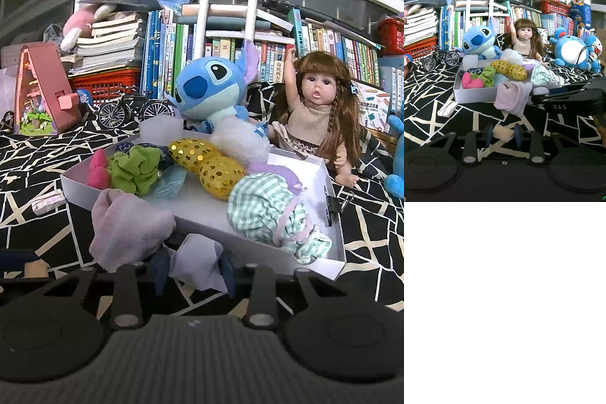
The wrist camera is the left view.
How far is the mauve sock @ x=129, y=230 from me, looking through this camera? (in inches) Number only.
5.9
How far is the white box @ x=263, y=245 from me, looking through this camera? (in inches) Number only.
6.6
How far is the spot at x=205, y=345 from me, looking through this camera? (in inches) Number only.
1.9
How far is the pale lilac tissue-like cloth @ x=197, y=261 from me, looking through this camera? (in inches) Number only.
5.7
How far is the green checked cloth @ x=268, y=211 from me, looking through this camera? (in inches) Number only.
7.2
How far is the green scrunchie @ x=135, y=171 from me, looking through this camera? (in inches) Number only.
9.1
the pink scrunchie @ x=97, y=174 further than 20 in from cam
nope
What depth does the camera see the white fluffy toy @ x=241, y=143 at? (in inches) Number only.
10.6
